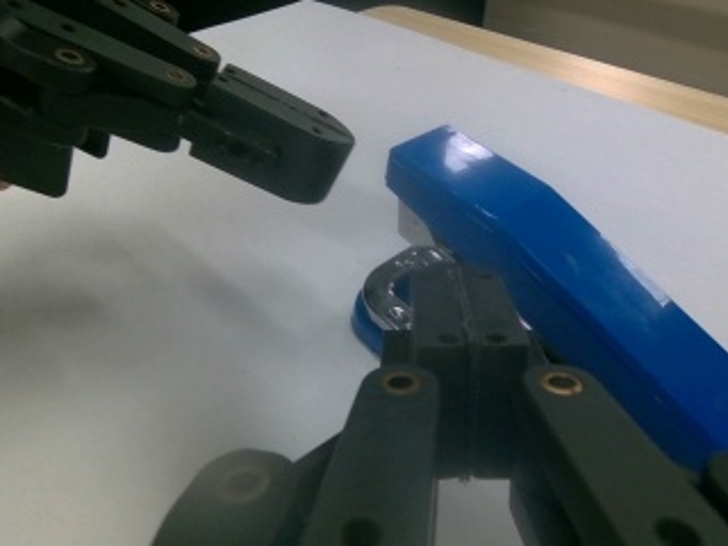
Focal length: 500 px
pixel of the stapler:
(x=542, y=240)
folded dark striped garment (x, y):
not visible
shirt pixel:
no shirt in this image
point (x=321, y=342) distance from point (x=26, y=103):
3.9 in
